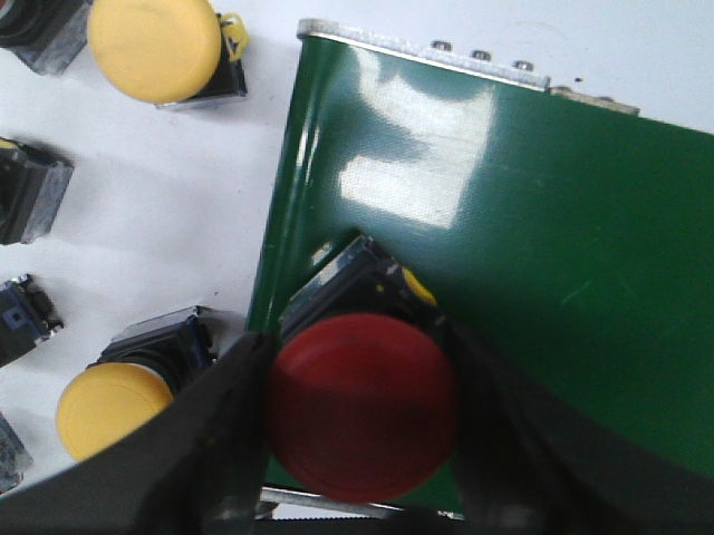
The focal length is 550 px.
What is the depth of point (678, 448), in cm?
19.7
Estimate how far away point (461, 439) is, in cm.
11.4
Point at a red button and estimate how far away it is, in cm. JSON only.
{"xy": [363, 385], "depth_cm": 10.8}
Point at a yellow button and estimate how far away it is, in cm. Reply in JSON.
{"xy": [154, 47], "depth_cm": 16.3}
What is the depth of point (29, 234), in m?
0.223
